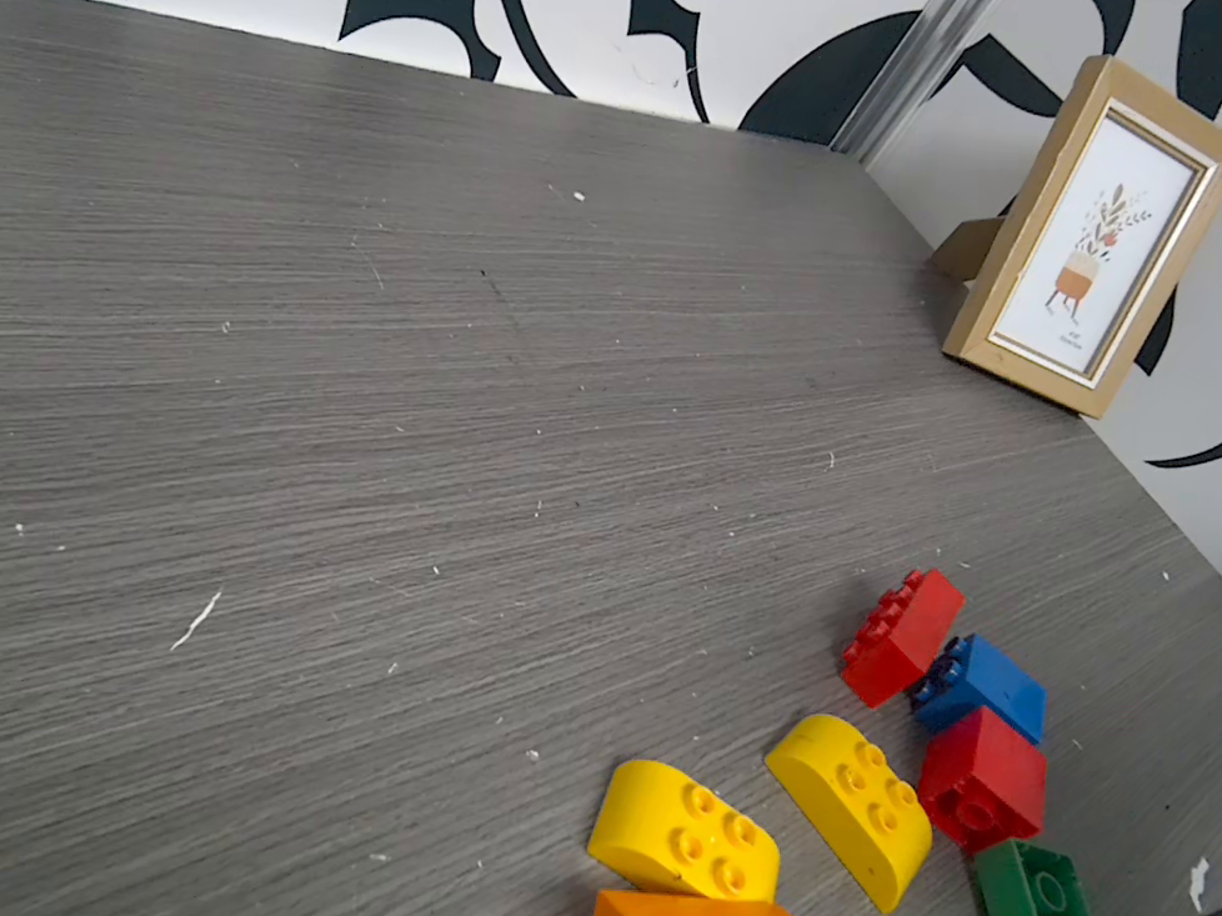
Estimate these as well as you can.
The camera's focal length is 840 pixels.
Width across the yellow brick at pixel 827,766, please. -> Looks like 1.4 inches.
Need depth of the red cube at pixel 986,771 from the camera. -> Its depth is about 12.5 inches.
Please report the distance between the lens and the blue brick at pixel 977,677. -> Close to 13.7 inches.
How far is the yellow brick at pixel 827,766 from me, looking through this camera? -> Close to 11.9 inches.
